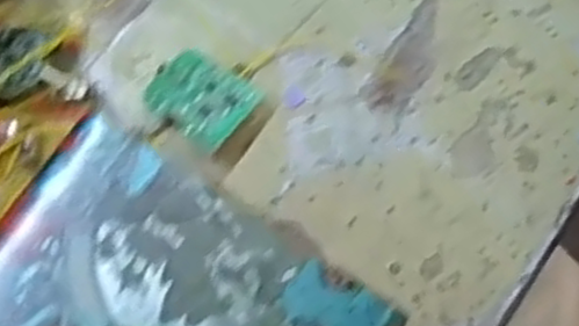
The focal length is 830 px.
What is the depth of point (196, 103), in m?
0.34
